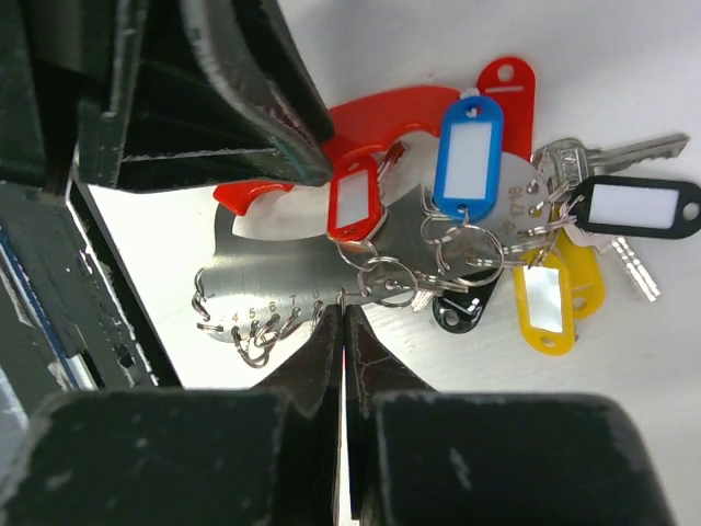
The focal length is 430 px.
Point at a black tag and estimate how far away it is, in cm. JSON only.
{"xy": [636, 207], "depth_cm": 16.1}
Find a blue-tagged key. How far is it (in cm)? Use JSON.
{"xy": [466, 185], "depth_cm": 14.4}
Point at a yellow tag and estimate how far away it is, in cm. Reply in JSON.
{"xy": [543, 290], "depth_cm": 17.5}
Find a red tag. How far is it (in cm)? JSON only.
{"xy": [356, 210], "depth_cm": 16.3}
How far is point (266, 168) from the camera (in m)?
0.157
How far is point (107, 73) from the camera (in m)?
0.085
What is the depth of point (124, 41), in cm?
7.7
